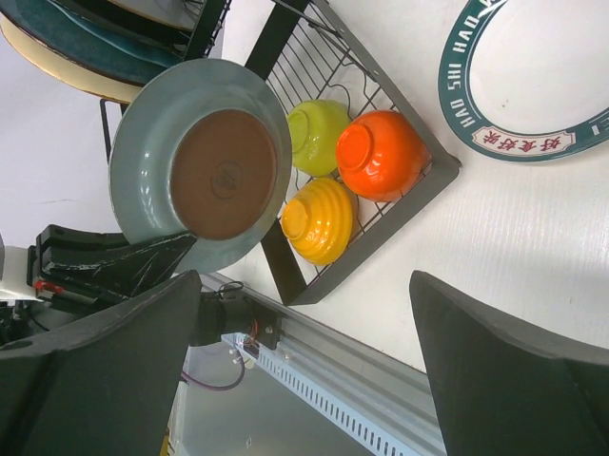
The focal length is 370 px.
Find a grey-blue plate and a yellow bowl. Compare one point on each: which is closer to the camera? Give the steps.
Grey-blue plate: pixel (36, 18), depth: about 32.8 cm
Yellow bowl: pixel (318, 216), depth: about 48.5 cm
Compare the depths: 32.8 < 48.5
Answer: grey-blue plate
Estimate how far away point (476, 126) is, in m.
0.37
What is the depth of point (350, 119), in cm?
50.7
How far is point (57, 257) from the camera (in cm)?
29.0
